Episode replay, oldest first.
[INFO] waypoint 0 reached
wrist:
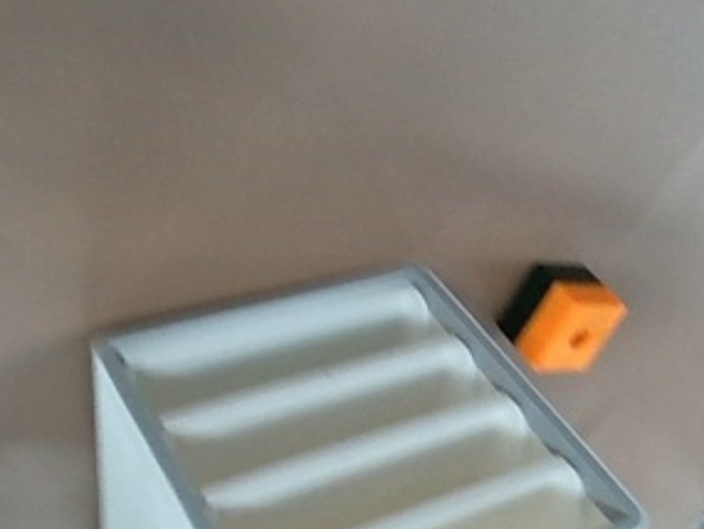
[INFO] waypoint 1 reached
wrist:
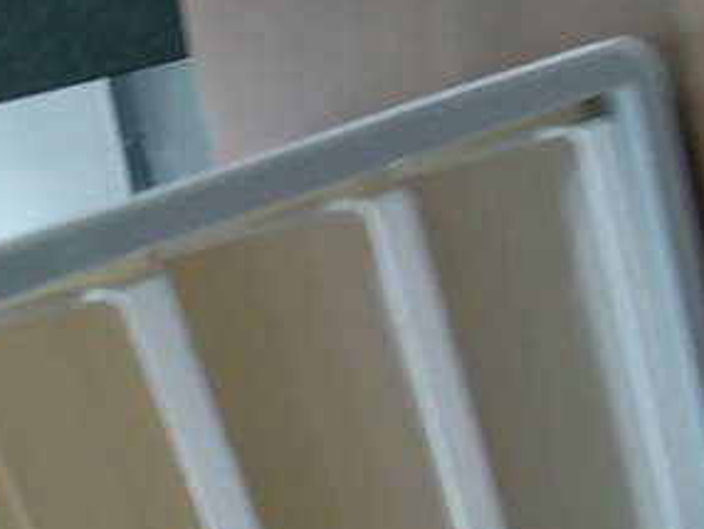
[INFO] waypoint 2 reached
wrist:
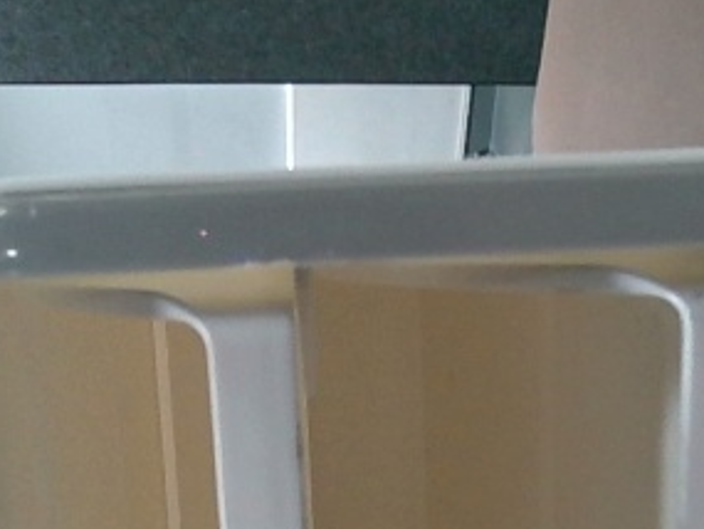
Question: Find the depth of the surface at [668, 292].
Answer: 0.137 m

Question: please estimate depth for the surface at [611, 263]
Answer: 0.136 m

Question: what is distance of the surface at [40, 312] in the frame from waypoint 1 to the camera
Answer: 0.216 m

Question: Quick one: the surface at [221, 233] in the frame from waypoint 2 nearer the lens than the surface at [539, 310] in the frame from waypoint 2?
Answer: yes

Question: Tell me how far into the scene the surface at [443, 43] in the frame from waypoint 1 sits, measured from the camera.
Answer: 0.390 m

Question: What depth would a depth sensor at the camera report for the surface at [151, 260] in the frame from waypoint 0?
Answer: 0.668 m

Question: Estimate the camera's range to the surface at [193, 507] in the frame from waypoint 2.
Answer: 0.217 m

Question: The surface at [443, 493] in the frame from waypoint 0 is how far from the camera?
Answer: 0.671 m

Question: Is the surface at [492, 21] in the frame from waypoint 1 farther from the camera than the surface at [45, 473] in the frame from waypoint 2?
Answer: yes

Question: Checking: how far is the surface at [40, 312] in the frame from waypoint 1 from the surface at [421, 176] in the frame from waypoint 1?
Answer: 0.103 m

